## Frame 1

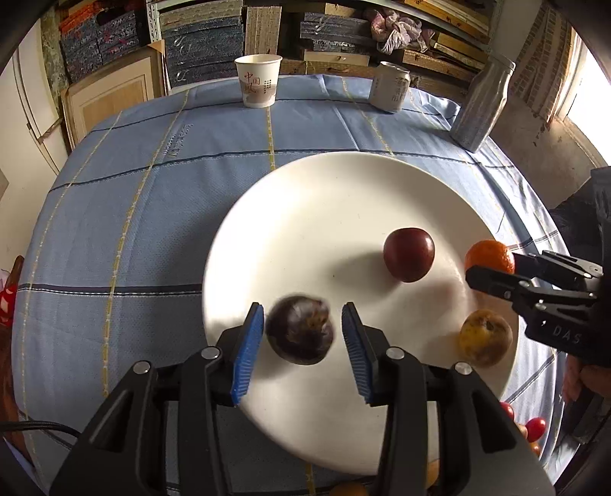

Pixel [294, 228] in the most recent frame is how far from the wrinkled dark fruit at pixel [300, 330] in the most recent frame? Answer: 89 millimeters or so.
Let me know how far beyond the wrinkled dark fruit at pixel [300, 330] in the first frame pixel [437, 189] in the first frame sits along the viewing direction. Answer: Just about 85 millimeters.
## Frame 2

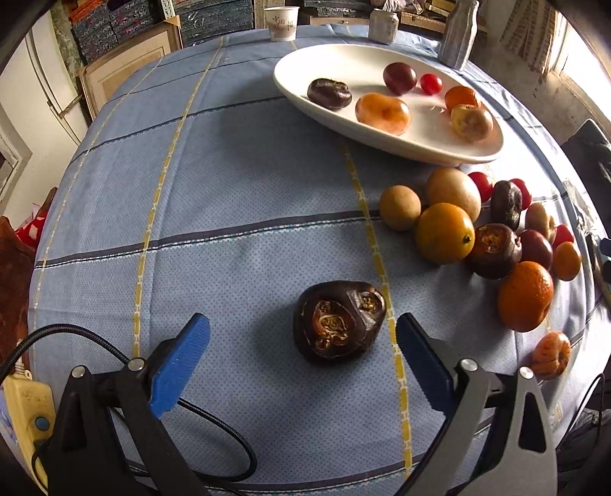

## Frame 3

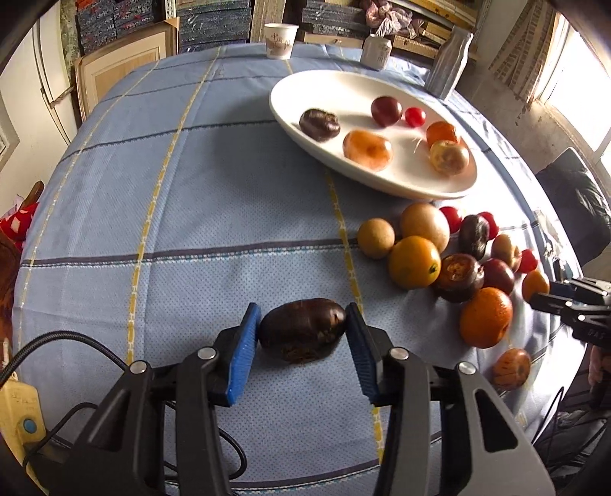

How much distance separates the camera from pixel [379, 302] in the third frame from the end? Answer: Maybe 163 millimeters.
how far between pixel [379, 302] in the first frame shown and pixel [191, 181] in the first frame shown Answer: I get 217 millimeters.
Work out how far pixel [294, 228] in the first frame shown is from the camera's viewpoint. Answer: The camera is 184 millimeters from pixel [294, 228] in the first frame shown.
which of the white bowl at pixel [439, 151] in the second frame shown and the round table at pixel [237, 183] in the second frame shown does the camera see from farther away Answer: The round table is deeper.
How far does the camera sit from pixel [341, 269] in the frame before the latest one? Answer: Maybe 134 millimeters.
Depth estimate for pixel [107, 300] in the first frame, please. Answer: Around 149 millimeters.
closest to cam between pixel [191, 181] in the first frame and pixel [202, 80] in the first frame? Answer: Should be pixel [191, 181] in the first frame.
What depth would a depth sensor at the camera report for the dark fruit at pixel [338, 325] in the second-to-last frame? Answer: The dark fruit at pixel [338, 325] in the second-to-last frame sits about 102 millimeters away.
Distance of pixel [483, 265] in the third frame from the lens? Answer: 159 millimeters, roughly.
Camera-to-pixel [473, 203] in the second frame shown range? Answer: That's 125 millimeters.
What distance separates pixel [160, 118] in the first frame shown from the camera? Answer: Pixel [160, 118] in the first frame shown sits about 304 millimeters away.
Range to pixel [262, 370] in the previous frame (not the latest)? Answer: About 112 millimeters from the camera.
